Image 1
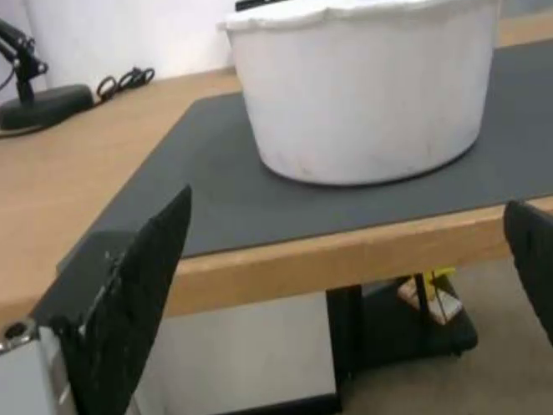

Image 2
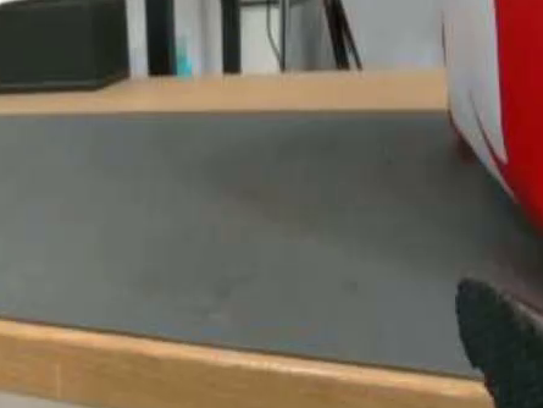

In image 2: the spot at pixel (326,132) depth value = 20.0 in.
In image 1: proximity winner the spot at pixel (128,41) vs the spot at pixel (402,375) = The spot at pixel (128,41).
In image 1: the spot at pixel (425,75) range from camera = 10.2 in.
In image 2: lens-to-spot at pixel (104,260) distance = 11.4 in.
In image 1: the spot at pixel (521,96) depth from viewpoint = 15.5 in.
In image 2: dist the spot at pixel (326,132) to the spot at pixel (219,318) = 11.2 in.
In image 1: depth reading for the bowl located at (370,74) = 10.0 in.
